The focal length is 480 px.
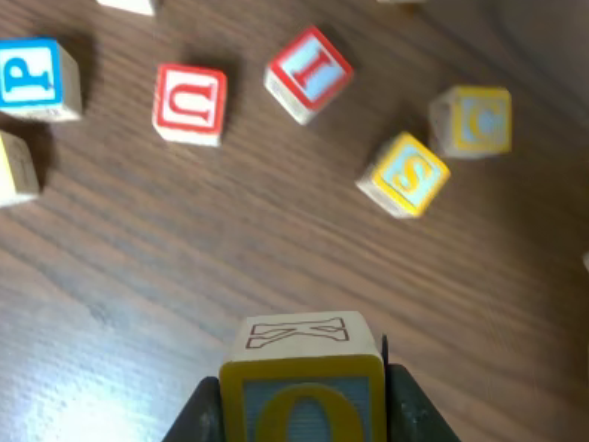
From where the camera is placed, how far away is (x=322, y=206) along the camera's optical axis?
0.857 feet

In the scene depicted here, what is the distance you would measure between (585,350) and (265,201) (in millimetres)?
207

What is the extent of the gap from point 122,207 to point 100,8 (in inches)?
4.01

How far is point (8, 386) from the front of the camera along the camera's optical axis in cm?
24.0

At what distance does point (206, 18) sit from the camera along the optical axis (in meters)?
0.254

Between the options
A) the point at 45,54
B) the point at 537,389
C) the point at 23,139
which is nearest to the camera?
the point at 45,54

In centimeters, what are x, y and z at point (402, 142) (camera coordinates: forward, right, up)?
(23.6, 5.2, 3.8)

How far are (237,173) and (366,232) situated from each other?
77 millimetres

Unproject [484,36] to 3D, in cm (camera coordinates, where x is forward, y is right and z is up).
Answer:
(27.3, 10.6, 10.3)

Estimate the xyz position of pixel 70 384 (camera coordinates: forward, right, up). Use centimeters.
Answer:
(24.4, -11.6, -8.5)

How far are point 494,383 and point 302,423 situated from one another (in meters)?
0.229

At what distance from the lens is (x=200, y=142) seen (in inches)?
9.72

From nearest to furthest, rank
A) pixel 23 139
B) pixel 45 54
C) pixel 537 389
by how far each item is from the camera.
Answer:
pixel 45 54, pixel 23 139, pixel 537 389

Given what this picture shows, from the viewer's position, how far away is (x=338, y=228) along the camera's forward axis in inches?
10.33

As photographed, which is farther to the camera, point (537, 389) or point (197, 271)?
point (537, 389)

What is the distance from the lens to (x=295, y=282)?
259 mm

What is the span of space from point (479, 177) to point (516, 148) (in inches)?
1.11

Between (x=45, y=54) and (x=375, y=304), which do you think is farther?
(x=375, y=304)

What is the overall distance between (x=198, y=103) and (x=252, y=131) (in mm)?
40

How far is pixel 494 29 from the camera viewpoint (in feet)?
0.899

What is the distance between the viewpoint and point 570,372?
0.280 metres

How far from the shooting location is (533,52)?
0.909 feet

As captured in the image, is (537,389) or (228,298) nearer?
(228,298)
